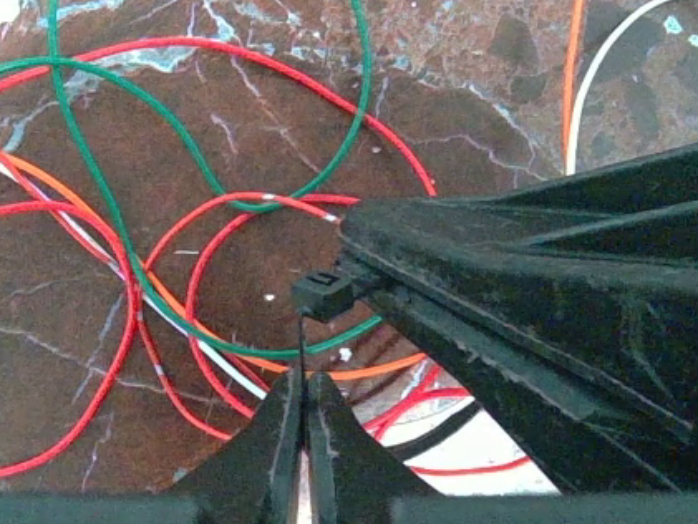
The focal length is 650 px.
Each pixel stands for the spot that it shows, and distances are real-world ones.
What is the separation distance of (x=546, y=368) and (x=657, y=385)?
0.057ft

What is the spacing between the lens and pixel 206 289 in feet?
0.523

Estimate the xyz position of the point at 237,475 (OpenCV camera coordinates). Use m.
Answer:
(-0.014, 0.027, 0.079)

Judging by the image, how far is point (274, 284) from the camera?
0.164 metres

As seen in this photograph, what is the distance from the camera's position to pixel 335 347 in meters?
0.167

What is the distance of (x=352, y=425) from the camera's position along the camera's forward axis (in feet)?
0.335

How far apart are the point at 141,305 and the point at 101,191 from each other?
0.029 meters

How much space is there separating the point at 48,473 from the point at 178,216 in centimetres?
6.9

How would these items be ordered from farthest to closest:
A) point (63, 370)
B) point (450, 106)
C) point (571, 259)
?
point (450, 106) > point (63, 370) > point (571, 259)

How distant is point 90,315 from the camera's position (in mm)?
152

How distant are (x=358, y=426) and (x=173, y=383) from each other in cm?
7.0

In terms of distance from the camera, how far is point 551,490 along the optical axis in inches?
7.00

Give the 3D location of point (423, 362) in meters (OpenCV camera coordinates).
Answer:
(0.020, 0.027, 0.173)

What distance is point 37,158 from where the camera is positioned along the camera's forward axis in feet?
0.497

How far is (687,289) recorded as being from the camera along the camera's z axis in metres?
0.069

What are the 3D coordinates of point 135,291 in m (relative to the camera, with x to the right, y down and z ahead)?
(-0.052, 0.007, 0.155)

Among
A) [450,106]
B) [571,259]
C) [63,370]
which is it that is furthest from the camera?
[450,106]

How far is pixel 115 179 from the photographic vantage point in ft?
0.512

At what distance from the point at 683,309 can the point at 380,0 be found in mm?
135

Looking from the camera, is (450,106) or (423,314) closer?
(423,314)

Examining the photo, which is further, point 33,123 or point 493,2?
point 493,2

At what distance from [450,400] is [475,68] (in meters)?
0.091
